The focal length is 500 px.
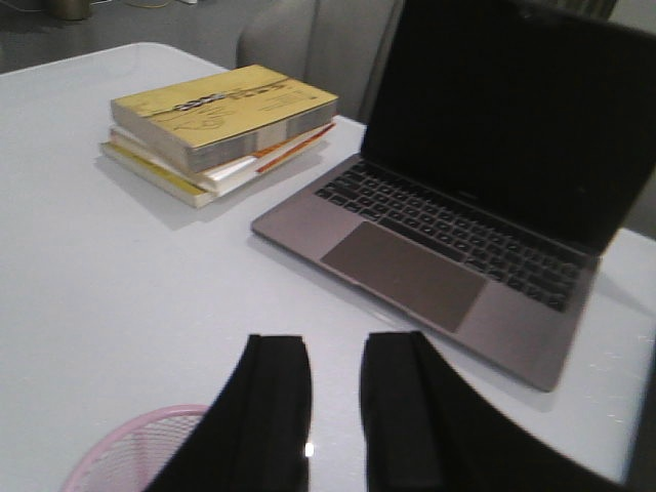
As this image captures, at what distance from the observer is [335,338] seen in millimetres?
404

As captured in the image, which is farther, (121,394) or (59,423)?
(121,394)

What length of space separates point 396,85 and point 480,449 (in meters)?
0.55

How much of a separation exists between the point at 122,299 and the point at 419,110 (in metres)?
0.37

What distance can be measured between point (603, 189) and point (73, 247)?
505mm

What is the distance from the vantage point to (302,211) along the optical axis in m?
0.52

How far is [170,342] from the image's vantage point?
380mm

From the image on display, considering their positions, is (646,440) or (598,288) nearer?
(646,440)

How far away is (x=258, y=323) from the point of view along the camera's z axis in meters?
0.41

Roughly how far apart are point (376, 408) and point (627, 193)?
50.3 cm

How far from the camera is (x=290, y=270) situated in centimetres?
46.2

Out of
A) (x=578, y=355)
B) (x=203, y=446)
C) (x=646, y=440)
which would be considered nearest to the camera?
(x=203, y=446)

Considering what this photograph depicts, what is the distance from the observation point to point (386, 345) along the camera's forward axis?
0.350ft

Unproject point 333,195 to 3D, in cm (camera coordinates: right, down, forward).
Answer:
(1.0, -4.3, 55.3)

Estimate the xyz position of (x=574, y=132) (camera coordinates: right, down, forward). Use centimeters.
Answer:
(24.7, -10.0, 50.4)

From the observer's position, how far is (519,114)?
1.720 ft

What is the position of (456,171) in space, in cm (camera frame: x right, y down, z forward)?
(15.0, -7.1, 57.6)

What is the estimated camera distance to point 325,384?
369 millimetres

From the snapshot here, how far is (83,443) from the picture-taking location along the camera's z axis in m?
0.31

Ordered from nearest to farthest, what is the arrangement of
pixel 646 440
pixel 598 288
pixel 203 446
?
pixel 203 446 < pixel 646 440 < pixel 598 288

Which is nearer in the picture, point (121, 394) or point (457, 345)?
point (121, 394)

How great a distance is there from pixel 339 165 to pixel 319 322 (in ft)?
0.81

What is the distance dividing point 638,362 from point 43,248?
51.8cm
